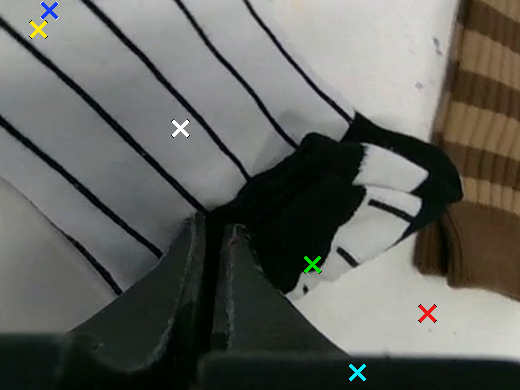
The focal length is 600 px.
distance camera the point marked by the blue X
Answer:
13.1 cm, roughly.
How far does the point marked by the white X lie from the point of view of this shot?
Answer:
It's about 14.8 cm away.
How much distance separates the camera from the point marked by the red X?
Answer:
The depth is 20.9 cm.
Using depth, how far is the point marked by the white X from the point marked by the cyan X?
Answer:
About 12.0 cm apart.
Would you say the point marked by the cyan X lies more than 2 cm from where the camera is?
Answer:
Yes.
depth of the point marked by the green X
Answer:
Looks like 16.0 cm.
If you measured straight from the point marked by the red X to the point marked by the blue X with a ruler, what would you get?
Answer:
Approximately 15.5 cm.
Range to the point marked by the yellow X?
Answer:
13.0 cm, roughly.
